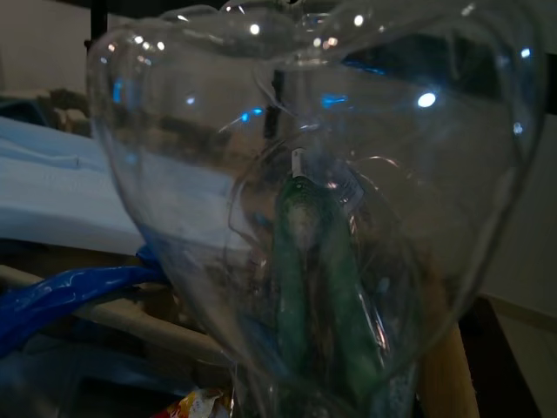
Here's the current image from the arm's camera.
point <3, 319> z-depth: 127 mm.
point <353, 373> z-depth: 86 mm.
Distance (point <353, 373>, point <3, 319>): 124 mm.
